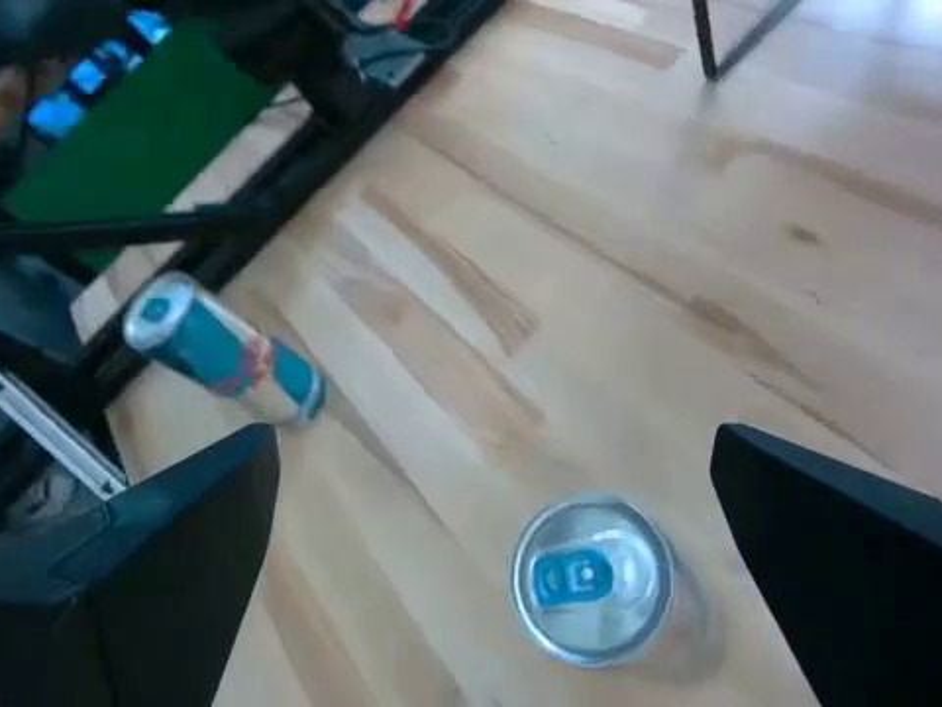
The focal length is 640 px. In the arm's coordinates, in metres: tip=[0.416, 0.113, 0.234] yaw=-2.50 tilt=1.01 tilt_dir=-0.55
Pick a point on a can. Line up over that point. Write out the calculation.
Can: at (183, 330)
Going straight down, the gripper lands at: (670, 575)
Offset right in the picture: about -0.247 m
Offset up in the picture: about 0.158 m
Picture right, in the arm's axes = (cos(yaw), sin(yaw)) = (cos(-2.50), sin(-2.50)) = (-0.801, -0.598)
Picture up, in the arm's axes = (-sin(yaw), cos(yaw)) = (0.598, -0.801)
Move = offset right * picture right + offset up * picture up = -0.247 * (-0.801, -0.598) + 0.158 * (0.598, -0.801) = (0.292, 0.021) m
Goal = tip + move = (0.416, 0.113) + (0.292, 0.021) = (0.708, 0.134) m
Distance to move = sqrt(0.292^2 + 0.021^2) = 0.293 m
Lined up before the move (within 0.02 m)? 0.293 >= 0.02, so no
